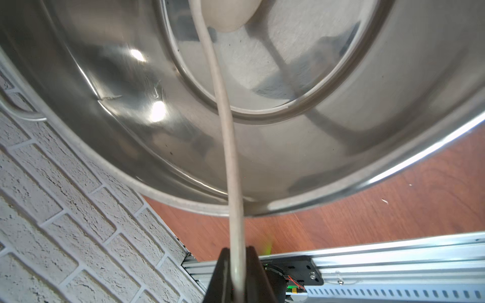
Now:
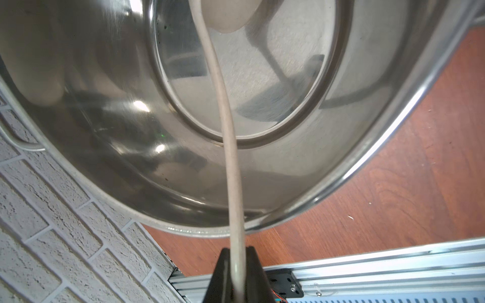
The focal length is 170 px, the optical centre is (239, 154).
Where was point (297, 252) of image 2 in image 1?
[319, 238]
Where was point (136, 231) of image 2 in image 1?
[149, 216]
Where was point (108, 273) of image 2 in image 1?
[123, 257]
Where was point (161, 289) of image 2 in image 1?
[174, 273]
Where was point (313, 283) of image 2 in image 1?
[334, 271]
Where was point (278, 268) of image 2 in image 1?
[296, 255]
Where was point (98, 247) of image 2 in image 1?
[112, 232]
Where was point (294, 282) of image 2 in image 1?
[314, 270]
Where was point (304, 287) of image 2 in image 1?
[324, 275]
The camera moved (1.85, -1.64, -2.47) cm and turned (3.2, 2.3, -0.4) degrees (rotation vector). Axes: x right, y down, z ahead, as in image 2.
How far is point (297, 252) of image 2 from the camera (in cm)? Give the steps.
Match in image 1: (319, 238)
Lens distortion: small, but non-square pixels can throw off triangulation
Depth by eye ≈ 32.8 cm
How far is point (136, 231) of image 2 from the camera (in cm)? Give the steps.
Match in image 1: (149, 216)
Lens distortion: small, but non-square pixels can throw off triangulation
Depth by eye ≈ 51.9 cm
